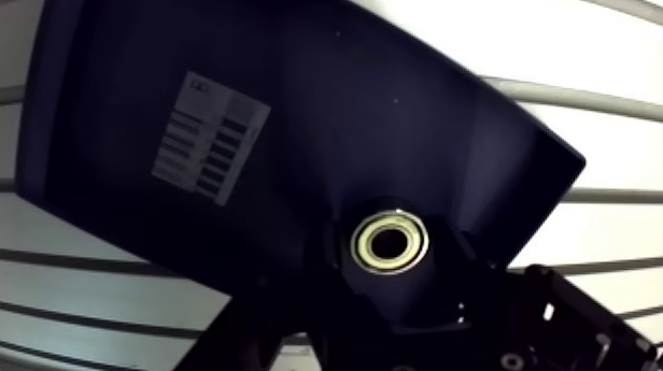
(1) In this image, is the white label at x=209, y=138 over 30 centimetres away from the camera? Yes or no?
Solution: No
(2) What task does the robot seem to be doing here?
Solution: Picking or placing a part
(3) The surface at x=111, y=266 is how far from the camera? Give it in cm.
Solution: 20.4 centimetres
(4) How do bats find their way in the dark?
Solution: Many bats use echolocation, making sounds and listening for the echoes.
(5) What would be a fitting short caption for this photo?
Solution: Metal ring over a dark bin
(6) whats closer to the camera the shallow black tray at x=110, y=85 or the small metal-ringed bearing at x=390, y=242
Solution: The shallow black tray
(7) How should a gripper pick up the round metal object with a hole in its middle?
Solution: Grip it gently but firmly by its outer rim, keeping it level.
